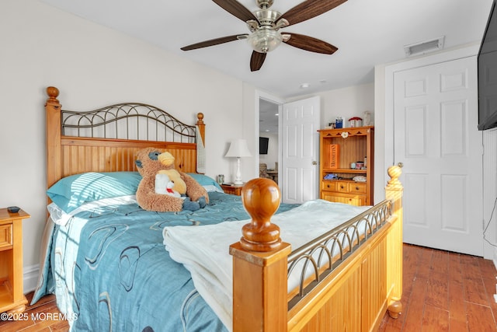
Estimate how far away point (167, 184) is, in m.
1.995
